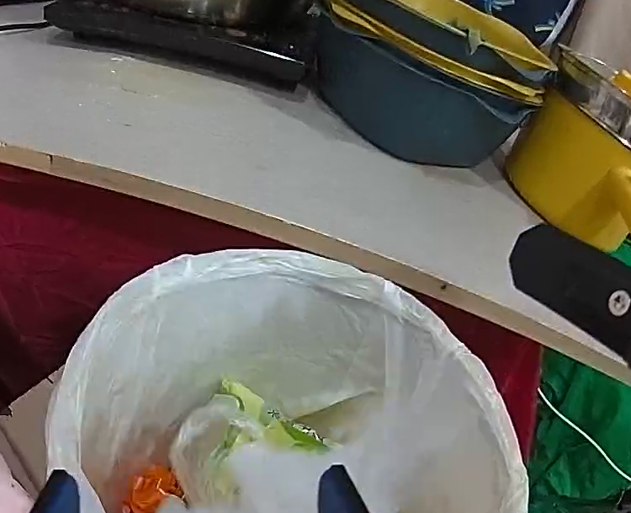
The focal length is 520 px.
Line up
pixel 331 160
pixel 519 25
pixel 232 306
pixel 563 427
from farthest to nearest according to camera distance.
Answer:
1. pixel 519 25
2. pixel 563 427
3. pixel 331 160
4. pixel 232 306

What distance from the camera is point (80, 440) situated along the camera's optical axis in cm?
20.0

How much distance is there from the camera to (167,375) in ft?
1.03

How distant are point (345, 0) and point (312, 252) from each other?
0.816 feet

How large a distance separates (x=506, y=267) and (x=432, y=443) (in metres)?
0.15

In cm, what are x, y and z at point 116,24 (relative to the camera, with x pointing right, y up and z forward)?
(-18.2, 24.0, 45.4)

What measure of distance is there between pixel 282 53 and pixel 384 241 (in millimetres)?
228

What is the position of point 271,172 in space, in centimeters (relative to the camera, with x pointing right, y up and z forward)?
(-3.1, 6.1, 37.4)

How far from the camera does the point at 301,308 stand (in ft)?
1.11

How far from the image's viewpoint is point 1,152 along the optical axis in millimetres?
311

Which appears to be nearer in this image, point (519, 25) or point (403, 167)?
point (403, 167)

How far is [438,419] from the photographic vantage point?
321 millimetres

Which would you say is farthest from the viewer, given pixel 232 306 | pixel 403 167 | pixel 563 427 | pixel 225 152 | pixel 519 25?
pixel 519 25

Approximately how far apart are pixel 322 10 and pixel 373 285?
0.28 m

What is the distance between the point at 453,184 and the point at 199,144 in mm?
238

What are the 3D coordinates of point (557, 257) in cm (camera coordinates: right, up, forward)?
(6.0, 0.2, 11.8)

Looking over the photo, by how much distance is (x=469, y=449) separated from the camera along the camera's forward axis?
0.29 metres

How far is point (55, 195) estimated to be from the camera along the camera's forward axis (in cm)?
44.2

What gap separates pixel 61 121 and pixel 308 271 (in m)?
0.22

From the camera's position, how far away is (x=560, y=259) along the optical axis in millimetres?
117

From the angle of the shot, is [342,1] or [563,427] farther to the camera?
[563,427]

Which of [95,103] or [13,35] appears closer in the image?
[95,103]

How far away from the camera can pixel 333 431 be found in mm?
382
